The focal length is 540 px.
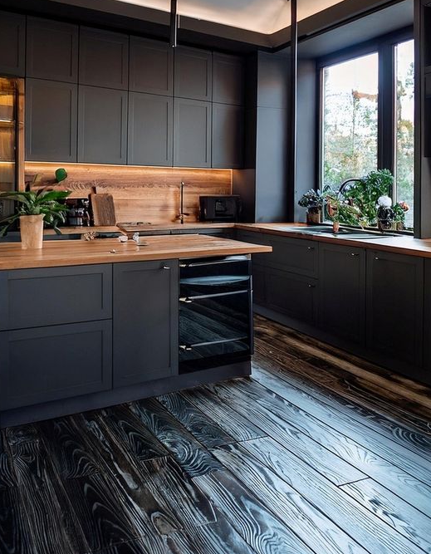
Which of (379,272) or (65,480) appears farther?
(379,272)

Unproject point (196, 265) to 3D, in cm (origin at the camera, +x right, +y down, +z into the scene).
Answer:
(-12, -7, 323)

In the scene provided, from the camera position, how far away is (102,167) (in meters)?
5.69

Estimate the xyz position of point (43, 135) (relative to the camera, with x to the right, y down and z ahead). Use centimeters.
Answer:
(-161, -132, 502)

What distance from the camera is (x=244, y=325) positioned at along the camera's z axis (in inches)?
138

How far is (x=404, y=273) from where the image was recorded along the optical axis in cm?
359

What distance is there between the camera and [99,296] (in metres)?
2.89

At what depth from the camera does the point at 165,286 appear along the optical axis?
3.12 meters

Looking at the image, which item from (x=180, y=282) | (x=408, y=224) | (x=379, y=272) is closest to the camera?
(x=180, y=282)

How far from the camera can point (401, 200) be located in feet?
16.3

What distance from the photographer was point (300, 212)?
6.18 meters

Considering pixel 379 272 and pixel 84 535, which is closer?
pixel 84 535

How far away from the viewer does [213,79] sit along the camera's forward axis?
5926mm

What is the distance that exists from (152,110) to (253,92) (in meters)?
1.20

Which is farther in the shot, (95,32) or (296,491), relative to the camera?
(95,32)

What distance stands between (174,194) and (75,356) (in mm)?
3624

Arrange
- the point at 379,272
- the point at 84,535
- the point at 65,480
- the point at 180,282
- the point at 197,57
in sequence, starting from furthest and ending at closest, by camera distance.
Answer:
the point at 197,57 > the point at 379,272 > the point at 180,282 > the point at 65,480 > the point at 84,535

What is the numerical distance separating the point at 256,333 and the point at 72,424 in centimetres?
222

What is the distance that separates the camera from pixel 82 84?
16.9 feet

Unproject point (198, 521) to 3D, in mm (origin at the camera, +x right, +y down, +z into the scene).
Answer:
(-64, 894, 1972)

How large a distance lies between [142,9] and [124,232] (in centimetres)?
259

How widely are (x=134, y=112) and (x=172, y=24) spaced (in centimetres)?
248

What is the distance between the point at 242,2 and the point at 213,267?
125 inches
